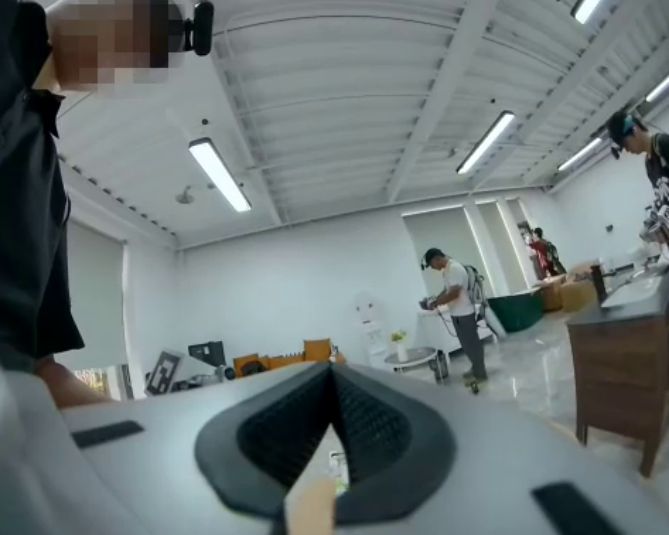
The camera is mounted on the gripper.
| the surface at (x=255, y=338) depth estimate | 3.13 m |
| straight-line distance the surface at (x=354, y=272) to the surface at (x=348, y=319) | 0.75 m |
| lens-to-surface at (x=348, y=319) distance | 3.26 m |
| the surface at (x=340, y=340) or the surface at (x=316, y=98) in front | The surface at (x=316, y=98) |
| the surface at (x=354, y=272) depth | 3.43 m |
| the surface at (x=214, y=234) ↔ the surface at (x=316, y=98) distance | 2.72 m |
